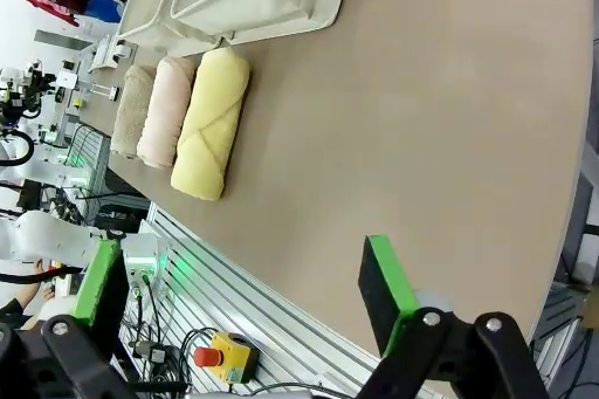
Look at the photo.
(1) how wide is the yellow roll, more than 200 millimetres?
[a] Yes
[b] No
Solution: [b]
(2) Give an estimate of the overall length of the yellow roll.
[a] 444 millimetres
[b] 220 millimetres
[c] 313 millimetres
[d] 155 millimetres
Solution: [b]
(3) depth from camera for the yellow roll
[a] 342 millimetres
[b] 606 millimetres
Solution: [b]
